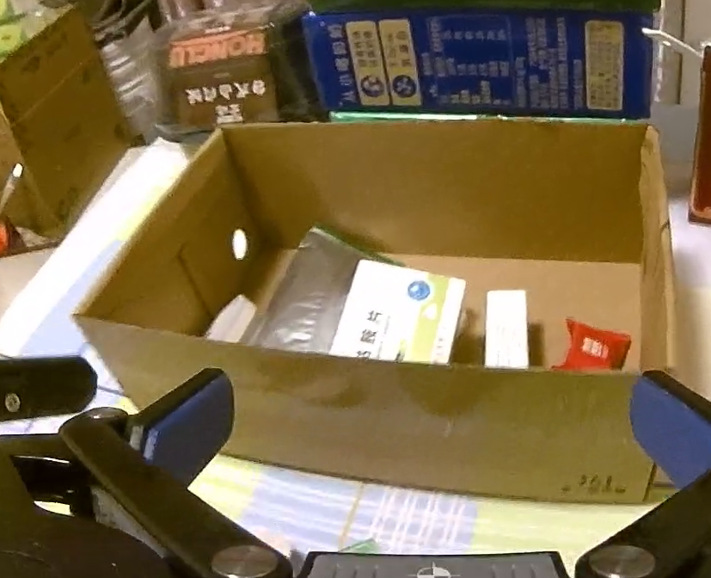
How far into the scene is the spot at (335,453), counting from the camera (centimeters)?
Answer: 37.1 centimeters.
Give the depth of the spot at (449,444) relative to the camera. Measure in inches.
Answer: 12.9 inches.
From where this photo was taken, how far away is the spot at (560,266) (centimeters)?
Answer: 48.2 centimeters.
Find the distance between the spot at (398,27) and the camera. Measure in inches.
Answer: 18.3 inches.
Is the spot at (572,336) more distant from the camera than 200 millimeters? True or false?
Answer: True.
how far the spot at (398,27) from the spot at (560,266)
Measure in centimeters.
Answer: 22.5 centimeters.
